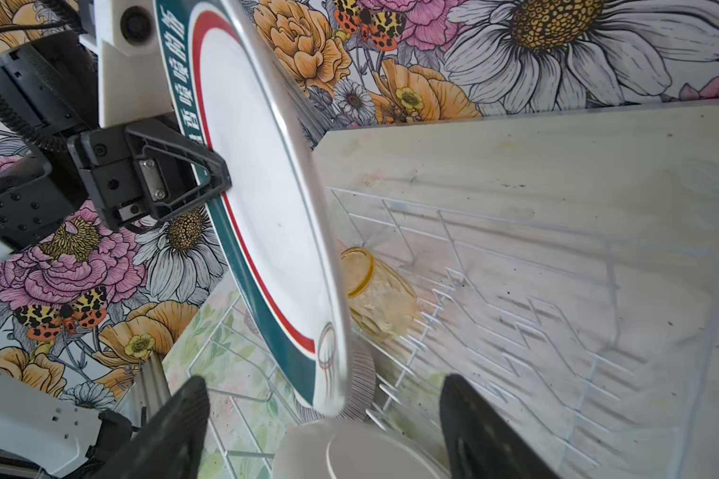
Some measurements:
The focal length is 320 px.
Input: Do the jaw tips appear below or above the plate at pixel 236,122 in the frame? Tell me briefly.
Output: The jaw tips appear below the plate at pixel 236,122 in the frame.
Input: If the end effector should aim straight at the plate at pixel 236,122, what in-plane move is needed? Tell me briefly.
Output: Jog 4.0 cm to the left and 5.4 cm up.
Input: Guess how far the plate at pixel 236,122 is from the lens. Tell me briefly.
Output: The camera is 15.3 cm from the plate at pixel 236,122.
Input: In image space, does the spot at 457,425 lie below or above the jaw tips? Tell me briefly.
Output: In the image, the spot at 457,425 is below the jaw tips.
